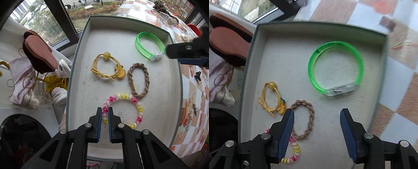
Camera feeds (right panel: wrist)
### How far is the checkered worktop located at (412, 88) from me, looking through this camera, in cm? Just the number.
14.1

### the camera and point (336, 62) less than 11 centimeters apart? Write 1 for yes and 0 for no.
0

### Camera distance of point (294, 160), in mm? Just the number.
193

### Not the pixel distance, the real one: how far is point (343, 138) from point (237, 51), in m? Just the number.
0.427

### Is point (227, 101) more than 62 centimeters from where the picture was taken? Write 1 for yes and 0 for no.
0

